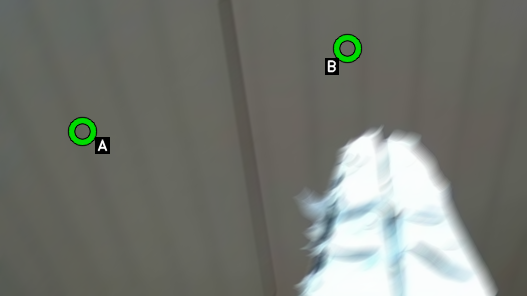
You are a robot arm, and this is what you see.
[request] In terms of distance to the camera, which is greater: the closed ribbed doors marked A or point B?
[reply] Between the closed ribbed doors marked A and point B, the greater distance from the camera belongs to the closed ribbed doors marked A.
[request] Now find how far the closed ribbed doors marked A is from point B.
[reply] The straight-line distance between point B and the closed ribbed doors marked A is 23.9 centimeters.
